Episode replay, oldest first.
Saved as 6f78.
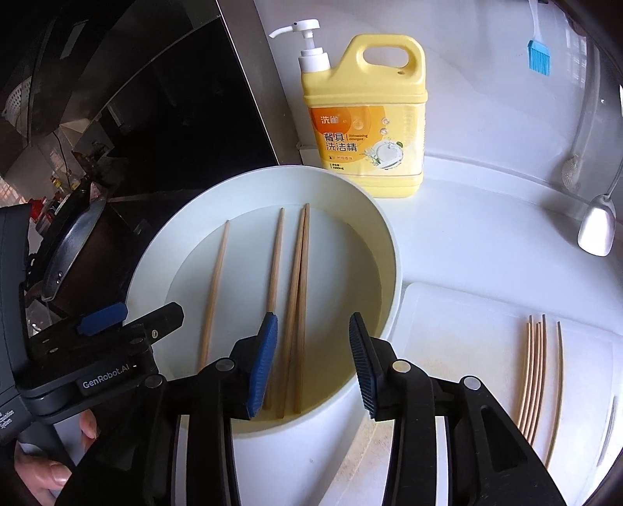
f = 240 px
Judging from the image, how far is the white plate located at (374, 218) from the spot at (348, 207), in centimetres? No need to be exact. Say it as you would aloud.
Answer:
Five centimetres
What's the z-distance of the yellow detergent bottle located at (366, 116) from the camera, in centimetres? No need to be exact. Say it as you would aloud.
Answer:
Twenty-two centimetres
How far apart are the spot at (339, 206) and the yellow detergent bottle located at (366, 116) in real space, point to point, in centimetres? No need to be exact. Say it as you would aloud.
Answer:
Eleven centimetres
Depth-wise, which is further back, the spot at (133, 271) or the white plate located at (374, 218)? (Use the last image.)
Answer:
The spot at (133, 271)
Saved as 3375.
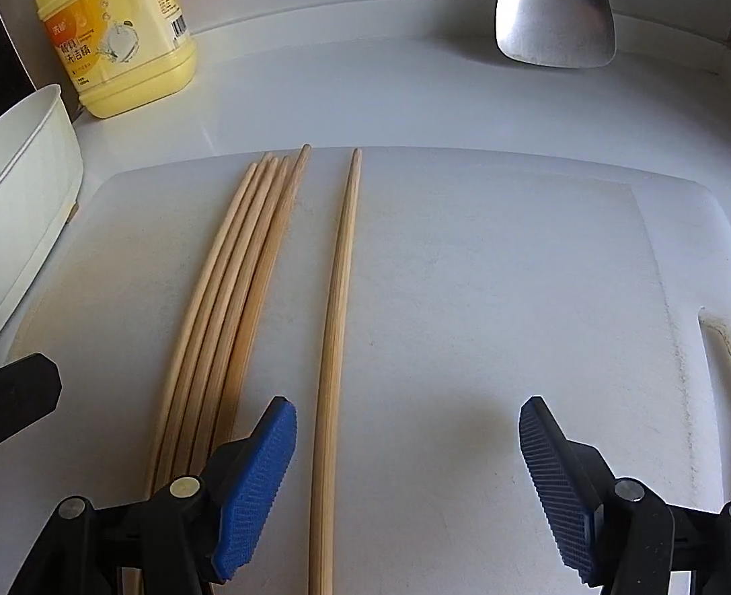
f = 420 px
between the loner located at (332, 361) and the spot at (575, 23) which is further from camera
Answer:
The spot at (575, 23)
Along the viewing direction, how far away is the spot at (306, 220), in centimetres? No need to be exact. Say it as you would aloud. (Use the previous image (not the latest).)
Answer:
Twenty-eight centimetres
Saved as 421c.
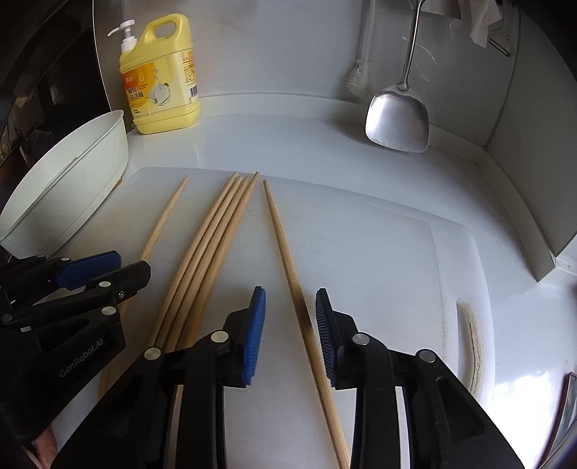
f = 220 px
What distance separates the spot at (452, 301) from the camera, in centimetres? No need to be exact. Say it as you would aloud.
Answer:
Thirteen centimetres
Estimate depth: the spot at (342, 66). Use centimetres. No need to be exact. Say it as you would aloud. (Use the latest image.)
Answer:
Twenty-six centimetres
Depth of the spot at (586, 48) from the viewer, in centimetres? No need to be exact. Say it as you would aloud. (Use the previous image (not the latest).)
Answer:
Twenty-four centimetres
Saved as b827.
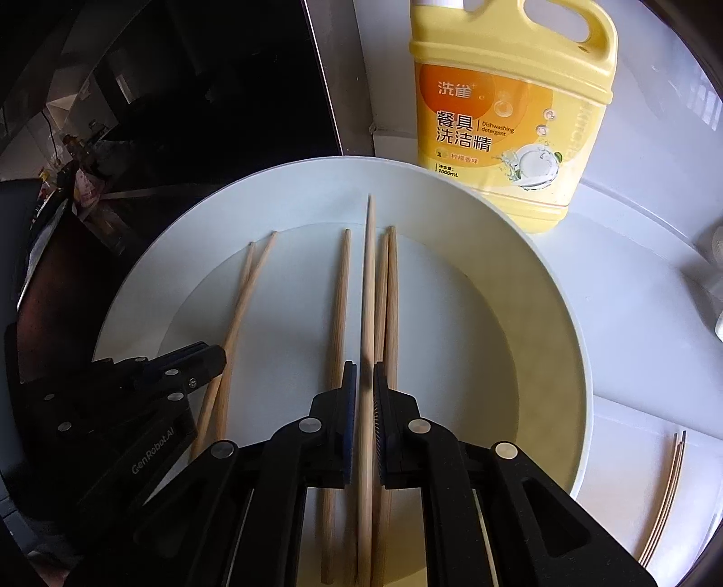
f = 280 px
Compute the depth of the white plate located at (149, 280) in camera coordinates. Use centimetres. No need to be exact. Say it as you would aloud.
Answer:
Seventeen centimetres
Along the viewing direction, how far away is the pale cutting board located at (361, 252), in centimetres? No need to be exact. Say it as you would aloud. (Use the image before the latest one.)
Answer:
Fifteen centimetres
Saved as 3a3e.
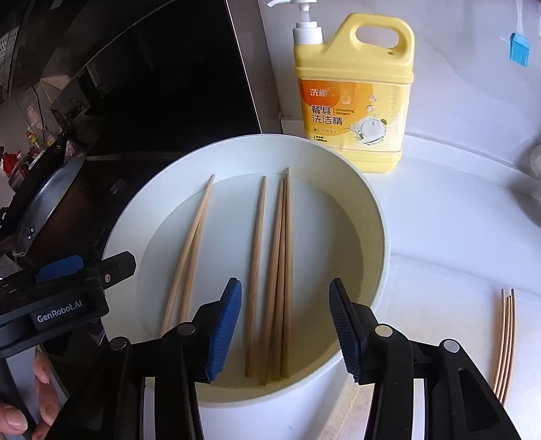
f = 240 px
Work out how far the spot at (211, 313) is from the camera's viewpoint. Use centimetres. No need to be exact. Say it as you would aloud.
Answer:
Nine centimetres
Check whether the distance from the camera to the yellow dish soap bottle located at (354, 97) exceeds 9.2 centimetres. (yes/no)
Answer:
Yes
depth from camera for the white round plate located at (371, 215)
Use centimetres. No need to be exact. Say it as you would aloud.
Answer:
Nineteen centimetres
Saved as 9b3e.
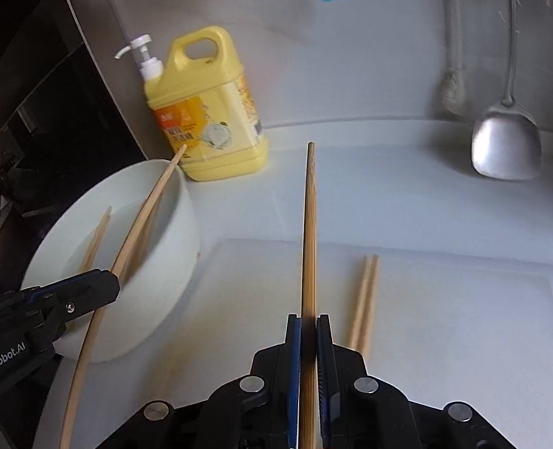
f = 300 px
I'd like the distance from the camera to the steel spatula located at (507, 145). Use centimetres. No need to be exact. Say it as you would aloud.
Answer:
Twenty-six centimetres
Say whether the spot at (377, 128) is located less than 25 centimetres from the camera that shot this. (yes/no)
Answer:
No
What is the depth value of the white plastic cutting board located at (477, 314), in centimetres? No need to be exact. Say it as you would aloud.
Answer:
Nineteen centimetres
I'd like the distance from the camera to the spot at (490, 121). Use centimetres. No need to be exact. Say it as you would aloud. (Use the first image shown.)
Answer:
Twenty-one centimetres
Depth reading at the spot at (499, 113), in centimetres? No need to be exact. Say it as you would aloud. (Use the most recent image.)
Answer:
Twenty-six centimetres
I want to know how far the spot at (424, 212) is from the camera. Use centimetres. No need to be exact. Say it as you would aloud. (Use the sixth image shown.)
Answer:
Twenty-nine centimetres
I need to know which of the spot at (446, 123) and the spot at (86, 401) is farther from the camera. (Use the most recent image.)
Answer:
The spot at (446, 123)
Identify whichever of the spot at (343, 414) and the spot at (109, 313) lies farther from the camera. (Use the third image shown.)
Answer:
The spot at (343, 414)
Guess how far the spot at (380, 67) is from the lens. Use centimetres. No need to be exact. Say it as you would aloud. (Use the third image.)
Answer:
Twenty-four centimetres
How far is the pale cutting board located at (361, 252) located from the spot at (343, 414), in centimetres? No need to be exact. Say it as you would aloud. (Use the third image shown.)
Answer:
Eleven centimetres
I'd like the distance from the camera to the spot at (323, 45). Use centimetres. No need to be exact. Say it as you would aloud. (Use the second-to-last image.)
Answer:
Twenty centimetres
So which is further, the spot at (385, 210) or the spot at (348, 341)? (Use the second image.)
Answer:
The spot at (385, 210)
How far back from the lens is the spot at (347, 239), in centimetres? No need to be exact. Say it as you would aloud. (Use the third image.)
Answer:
Sixteen centimetres
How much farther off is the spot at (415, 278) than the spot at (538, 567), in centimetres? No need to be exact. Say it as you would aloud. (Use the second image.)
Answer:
Six centimetres
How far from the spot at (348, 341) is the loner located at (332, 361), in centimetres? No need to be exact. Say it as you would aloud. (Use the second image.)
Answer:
One centimetre
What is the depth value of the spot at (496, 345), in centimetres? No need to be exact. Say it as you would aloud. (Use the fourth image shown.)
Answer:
Fifteen centimetres
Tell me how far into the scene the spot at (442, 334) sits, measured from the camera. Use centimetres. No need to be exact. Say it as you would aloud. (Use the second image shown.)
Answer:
Fourteen centimetres
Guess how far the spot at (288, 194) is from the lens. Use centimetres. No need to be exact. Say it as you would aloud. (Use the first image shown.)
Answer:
Thirty centimetres
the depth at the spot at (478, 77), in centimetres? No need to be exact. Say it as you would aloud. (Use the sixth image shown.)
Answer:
Twenty-nine centimetres
